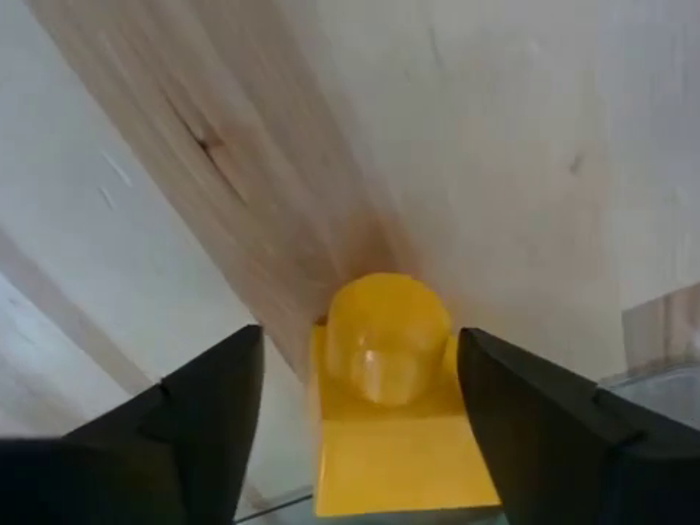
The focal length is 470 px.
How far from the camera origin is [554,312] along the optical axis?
0.447 feet

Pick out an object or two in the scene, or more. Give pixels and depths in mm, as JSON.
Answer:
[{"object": "yellow brick", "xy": [391, 394], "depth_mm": 103}]

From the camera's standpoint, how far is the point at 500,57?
0.095 meters

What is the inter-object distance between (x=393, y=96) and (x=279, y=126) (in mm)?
23

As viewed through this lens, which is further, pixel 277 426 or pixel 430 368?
pixel 277 426

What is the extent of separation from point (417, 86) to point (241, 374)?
0.065 m

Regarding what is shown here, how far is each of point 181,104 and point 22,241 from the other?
1.92 inches

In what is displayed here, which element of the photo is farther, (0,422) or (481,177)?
(0,422)

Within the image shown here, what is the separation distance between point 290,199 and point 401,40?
39 mm

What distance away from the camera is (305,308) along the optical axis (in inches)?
4.82

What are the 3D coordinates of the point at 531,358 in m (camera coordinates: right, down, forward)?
(0.034, 0.018, 0.091)

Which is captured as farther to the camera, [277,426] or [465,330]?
[277,426]

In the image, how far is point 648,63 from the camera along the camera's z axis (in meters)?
0.100

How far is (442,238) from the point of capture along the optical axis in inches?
4.58

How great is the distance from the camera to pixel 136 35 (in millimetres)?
82

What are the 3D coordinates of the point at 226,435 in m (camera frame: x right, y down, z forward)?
(-0.020, 0.028, 0.076)

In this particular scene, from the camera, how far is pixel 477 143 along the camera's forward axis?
0.104 metres

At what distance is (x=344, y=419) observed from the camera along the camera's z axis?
0.102 meters
